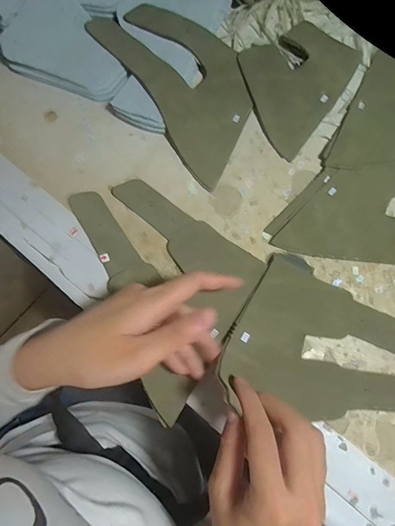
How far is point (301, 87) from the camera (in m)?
0.359
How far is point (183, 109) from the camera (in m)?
0.339
